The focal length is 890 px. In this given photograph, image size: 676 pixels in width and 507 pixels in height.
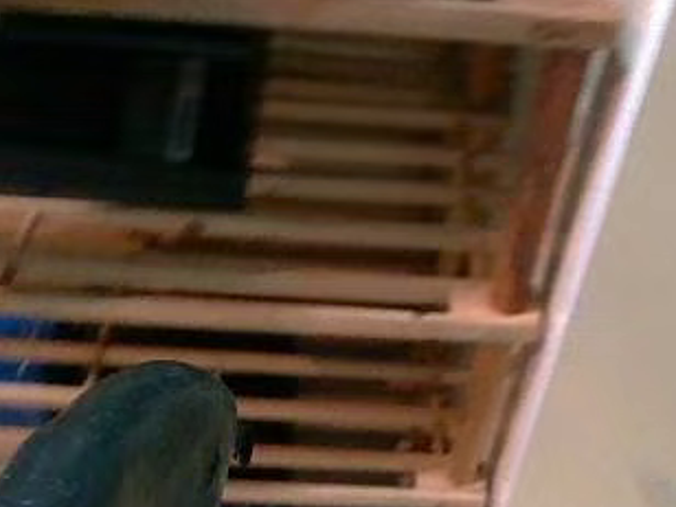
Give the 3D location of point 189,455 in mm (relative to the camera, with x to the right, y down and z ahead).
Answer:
(-15, 20, 89)

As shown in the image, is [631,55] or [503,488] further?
[503,488]

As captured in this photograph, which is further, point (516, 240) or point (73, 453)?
point (516, 240)

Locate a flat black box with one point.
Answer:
(44, 108)

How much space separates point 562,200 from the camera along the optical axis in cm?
46.4

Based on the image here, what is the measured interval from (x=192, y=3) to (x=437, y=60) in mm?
432

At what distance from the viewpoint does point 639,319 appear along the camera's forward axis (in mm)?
468

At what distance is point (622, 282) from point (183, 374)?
39.3cm

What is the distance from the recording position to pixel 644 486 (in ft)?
1.960

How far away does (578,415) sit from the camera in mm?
536

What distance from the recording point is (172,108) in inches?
22.47

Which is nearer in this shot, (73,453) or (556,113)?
(73,453)

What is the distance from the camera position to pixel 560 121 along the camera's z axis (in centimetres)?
43.0

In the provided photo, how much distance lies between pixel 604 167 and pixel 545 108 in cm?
4.1

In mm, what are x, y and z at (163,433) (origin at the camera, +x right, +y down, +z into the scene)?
(-16, 17, 82)

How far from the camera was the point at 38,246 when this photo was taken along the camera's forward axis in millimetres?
539

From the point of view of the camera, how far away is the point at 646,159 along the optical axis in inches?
15.79

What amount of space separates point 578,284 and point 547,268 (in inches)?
1.66
